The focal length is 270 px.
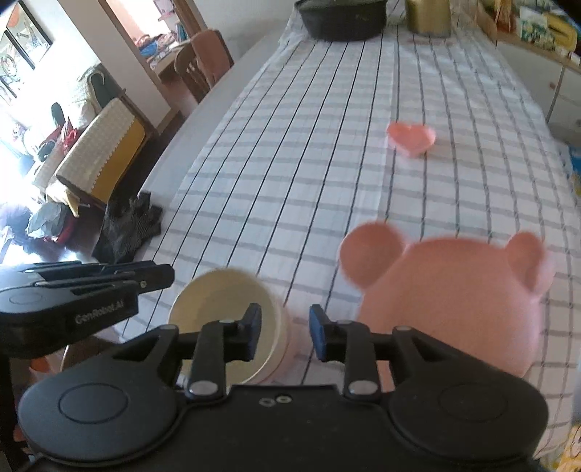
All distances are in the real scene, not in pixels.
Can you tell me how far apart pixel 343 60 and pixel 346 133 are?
0.291m

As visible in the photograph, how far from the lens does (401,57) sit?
1.584ft

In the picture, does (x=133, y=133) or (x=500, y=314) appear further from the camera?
(x=133, y=133)

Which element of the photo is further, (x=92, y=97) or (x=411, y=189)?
(x=92, y=97)

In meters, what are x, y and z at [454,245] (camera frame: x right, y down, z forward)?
(0.162, -0.001, 0.224)

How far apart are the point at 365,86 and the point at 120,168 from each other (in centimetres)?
185.6

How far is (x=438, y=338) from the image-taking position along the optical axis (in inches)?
8.83

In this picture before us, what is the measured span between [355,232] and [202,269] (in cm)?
21.9

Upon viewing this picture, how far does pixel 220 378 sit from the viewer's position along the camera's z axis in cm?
6.0

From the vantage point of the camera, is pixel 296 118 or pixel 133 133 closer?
pixel 296 118

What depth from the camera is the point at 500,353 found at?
0.623 ft

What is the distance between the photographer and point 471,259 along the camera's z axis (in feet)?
0.724

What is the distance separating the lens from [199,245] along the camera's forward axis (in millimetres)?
388

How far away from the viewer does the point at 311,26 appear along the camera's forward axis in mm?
570

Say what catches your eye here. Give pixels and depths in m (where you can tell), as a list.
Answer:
- cream bowl (208,297): 0.260 m
- bear-shaped pink plate (453,301): 0.228 m
- pale pink bowl (233,308)

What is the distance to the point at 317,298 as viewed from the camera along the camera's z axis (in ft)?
0.995

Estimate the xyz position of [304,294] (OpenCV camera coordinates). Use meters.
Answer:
(0.022, 0.055, 0.310)

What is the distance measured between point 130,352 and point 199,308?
7.71 inches
